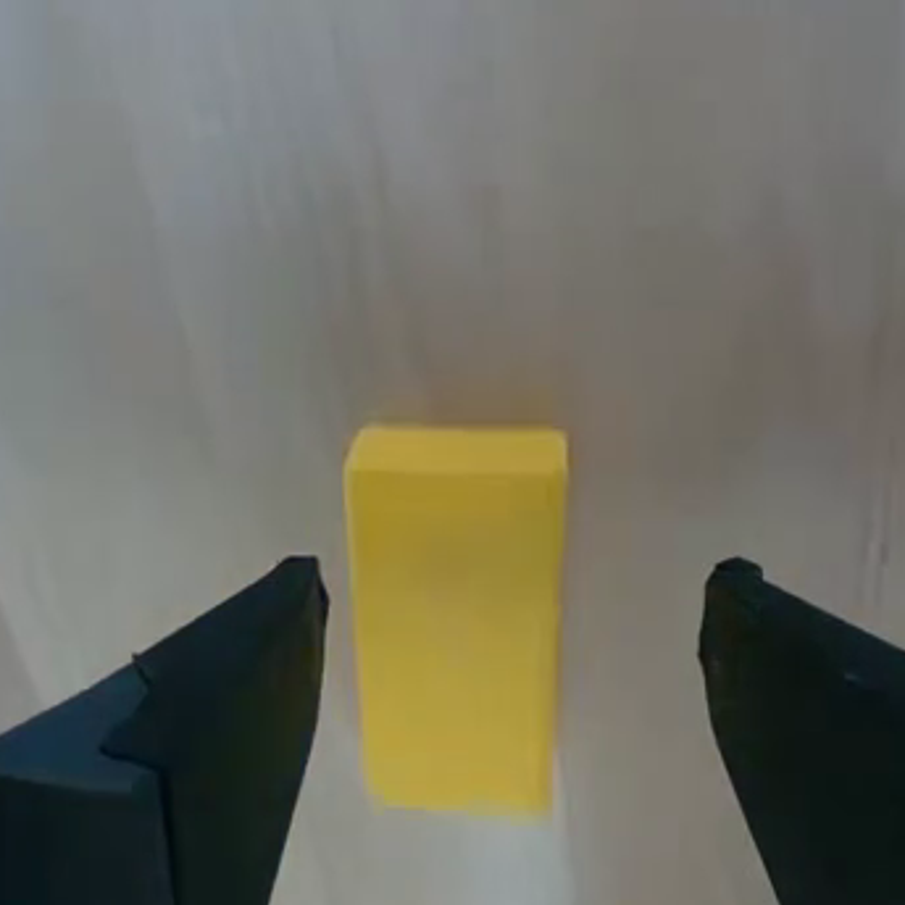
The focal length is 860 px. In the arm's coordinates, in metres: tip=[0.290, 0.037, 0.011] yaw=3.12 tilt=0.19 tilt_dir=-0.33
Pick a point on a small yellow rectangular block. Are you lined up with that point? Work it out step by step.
Small yellow rectangular block: pixel (456, 614)
Going straight down, the gripper lands at: (514, 597)
Error right in the image ~ -0.008 m
Error up in the image ~ -0.003 m
Image right, in the arm's axes = (cos(yaw), sin(yaw)) = (cos(3.12), sin(3.12)) = (-1.000, 0.022)
Image up, in the arm's axes = (-sin(yaw), cos(yaw)) = (-0.022, -1.000)
Move = error right * image right + error up * image up = -0.008 * (-1.000, 0.022) + (-0.003) * (-0.022, -1.000) = (0.008, 0.003) m
Goal = tip + move = (0.290, 0.037) + (0.008, 0.003) = (0.298, 0.040) m
Distance to move = sqrt(0.008**2 + 0.003**2) = 0.009 m
Lined up (within 0.02 m)? 0.009 < 0.02, so yes
